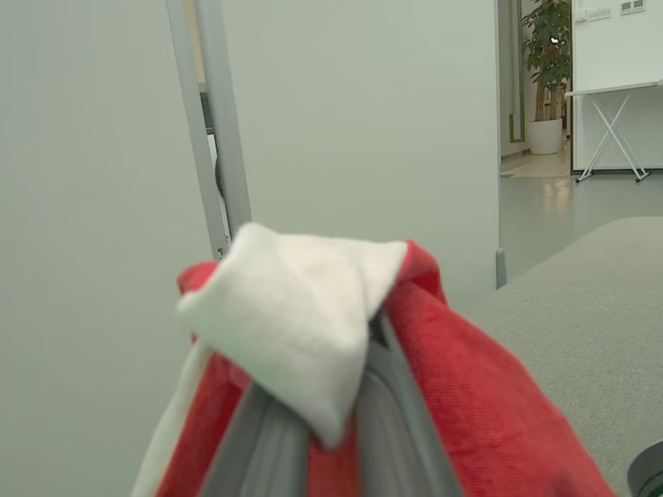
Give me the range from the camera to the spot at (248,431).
Somewhere near 0.064 m.
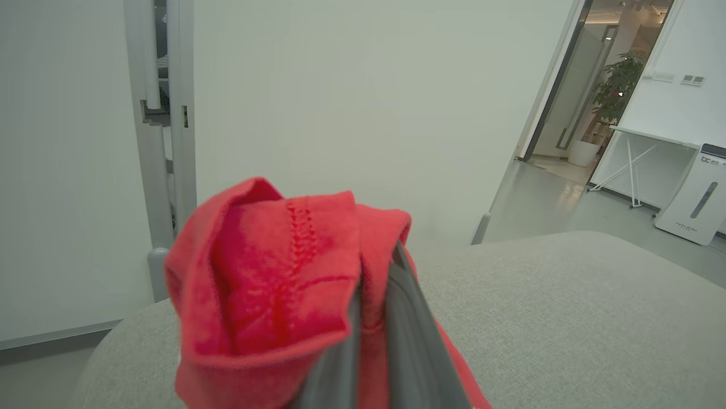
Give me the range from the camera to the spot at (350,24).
Somewhere near 0.515 m.
